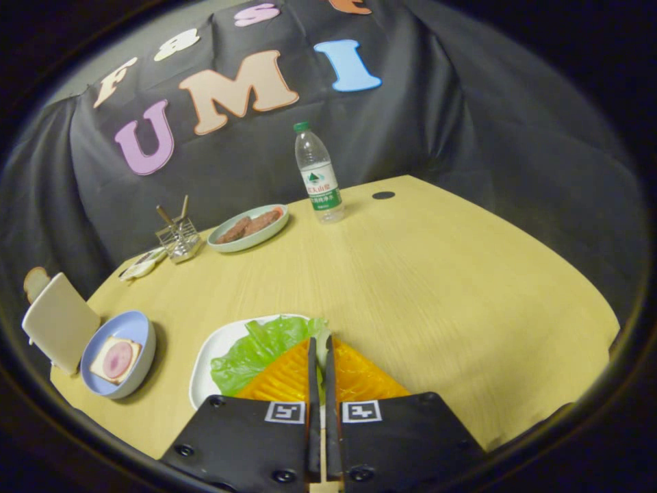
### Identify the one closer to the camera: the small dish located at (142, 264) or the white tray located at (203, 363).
the white tray

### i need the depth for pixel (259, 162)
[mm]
729 millimeters

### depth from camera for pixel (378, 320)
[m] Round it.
0.21 meters

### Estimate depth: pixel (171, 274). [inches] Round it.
18 inches

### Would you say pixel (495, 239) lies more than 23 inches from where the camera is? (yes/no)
no

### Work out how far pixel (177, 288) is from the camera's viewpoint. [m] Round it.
0.39 meters

